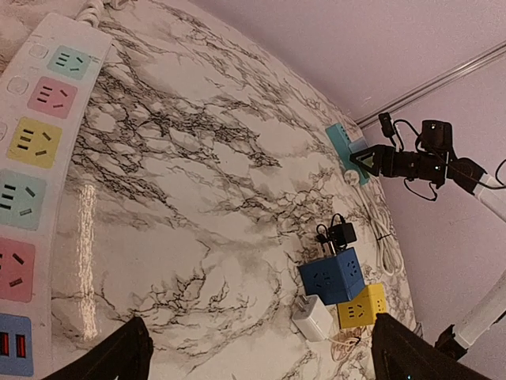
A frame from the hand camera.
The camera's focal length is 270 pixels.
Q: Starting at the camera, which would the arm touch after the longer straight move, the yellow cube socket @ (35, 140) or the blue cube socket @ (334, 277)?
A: the blue cube socket
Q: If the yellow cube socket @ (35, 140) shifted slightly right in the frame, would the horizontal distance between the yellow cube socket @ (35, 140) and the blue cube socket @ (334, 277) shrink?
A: yes
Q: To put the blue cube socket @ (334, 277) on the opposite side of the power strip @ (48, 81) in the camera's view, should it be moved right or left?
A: left
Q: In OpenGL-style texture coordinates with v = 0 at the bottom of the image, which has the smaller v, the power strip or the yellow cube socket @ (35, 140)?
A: the yellow cube socket
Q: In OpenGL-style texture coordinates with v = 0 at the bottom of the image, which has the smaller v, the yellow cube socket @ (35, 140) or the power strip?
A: the yellow cube socket
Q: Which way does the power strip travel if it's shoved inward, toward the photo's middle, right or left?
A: right
